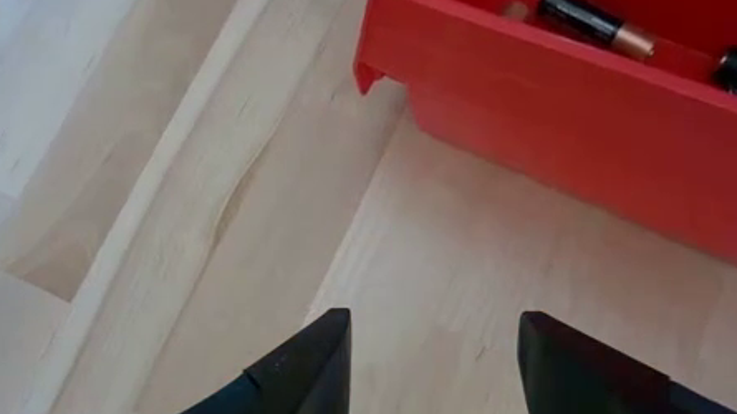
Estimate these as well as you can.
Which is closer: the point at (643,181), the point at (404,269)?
the point at (643,181)
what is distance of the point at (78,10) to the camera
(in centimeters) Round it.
roughly 26 cm
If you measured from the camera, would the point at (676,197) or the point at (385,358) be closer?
the point at (676,197)
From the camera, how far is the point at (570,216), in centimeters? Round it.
roughly 21 cm
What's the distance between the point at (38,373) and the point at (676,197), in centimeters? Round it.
roughly 25 cm
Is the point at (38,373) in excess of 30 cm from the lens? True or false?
false
